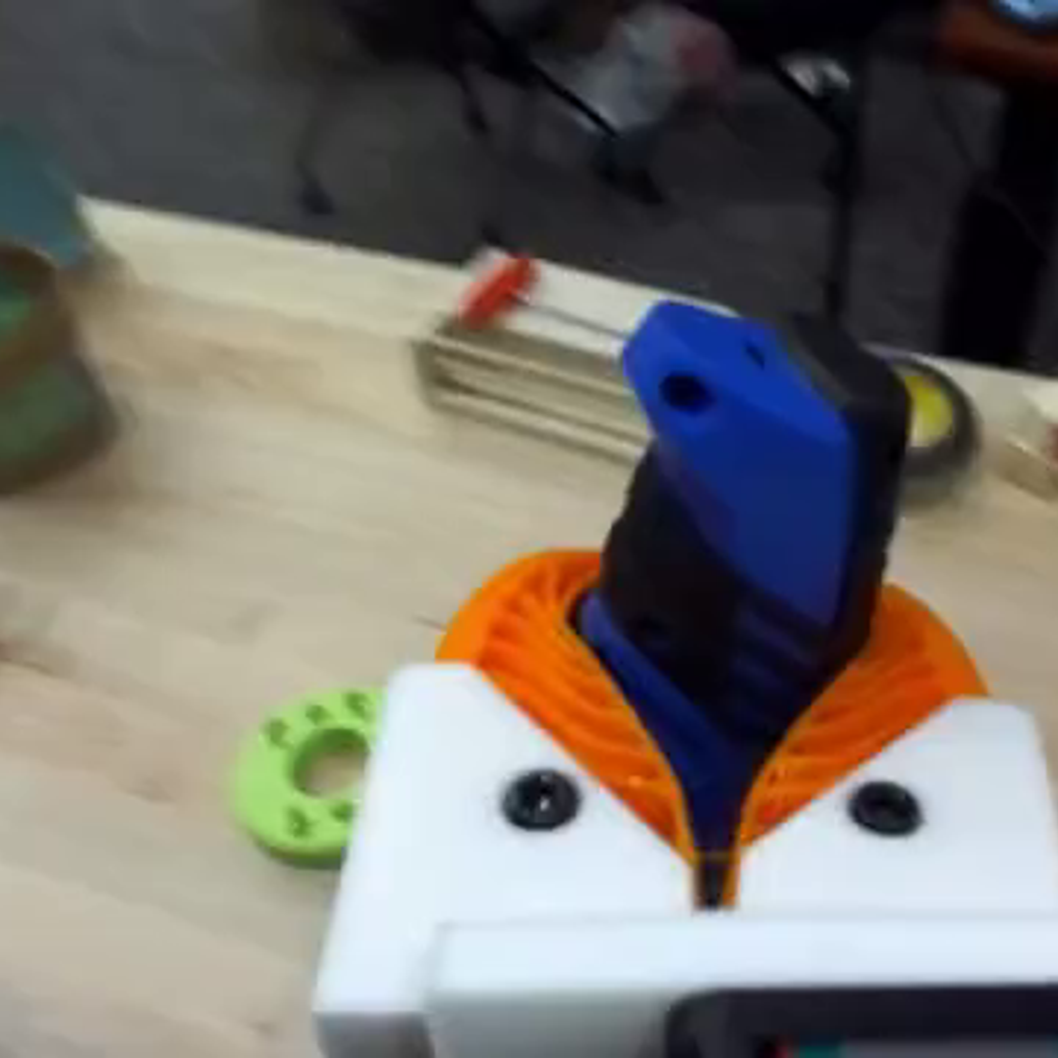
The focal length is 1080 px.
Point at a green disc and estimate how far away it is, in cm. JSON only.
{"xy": [301, 821], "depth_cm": 48.8}
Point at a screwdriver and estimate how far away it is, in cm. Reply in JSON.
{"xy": [504, 289], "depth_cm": 69.4}
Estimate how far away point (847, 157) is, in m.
1.577
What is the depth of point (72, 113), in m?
2.875
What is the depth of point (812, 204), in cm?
256.1
